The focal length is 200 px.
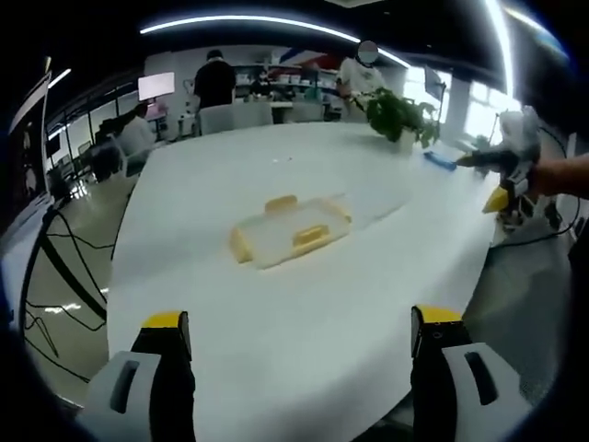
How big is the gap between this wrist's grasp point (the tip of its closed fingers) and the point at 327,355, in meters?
0.104

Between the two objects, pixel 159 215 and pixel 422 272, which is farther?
pixel 159 215

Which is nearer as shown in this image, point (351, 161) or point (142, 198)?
point (142, 198)

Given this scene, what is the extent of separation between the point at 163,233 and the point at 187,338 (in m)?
0.286

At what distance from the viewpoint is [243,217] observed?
34.2 centimetres

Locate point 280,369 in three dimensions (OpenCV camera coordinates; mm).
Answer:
(-20, 149, 153)

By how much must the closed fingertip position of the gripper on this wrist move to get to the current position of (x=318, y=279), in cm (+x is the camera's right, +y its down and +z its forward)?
(2.7, 2.6, 12.3)

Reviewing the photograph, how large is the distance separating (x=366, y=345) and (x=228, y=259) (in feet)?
0.703

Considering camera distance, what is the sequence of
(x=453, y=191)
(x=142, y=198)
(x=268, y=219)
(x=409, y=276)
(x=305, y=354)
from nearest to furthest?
1. (x=305, y=354)
2. (x=409, y=276)
3. (x=268, y=219)
4. (x=142, y=198)
5. (x=453, y=191)

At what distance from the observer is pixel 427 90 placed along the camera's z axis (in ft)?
4.915

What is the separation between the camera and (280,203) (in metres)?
0.339

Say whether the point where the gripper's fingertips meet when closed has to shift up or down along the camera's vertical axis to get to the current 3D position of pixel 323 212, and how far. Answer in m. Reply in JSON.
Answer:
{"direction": "up", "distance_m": 0.066}

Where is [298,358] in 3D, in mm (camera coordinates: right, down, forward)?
(-2, 141, 163)

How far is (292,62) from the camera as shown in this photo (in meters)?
4.173

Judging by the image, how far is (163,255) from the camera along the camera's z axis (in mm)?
256

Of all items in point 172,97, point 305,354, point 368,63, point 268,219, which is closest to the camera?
point 305,354

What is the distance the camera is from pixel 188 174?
49.4 cm

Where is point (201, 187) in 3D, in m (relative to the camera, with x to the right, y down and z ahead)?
(-0.243, -0.082, 0.430)

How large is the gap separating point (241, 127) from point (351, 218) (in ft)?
3.152

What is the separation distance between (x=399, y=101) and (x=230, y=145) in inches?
30.26

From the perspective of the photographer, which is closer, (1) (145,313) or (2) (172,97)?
(1) (145,313)

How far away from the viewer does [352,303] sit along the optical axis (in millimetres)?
219

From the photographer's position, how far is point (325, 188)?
1.451 feet

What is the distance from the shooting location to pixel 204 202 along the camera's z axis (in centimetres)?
37.9

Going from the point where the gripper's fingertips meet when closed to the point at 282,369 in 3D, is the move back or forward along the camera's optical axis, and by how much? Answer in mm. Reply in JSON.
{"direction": "forward", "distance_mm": 28}

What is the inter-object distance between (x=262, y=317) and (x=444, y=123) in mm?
4963

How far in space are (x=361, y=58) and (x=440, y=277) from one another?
1957 mm
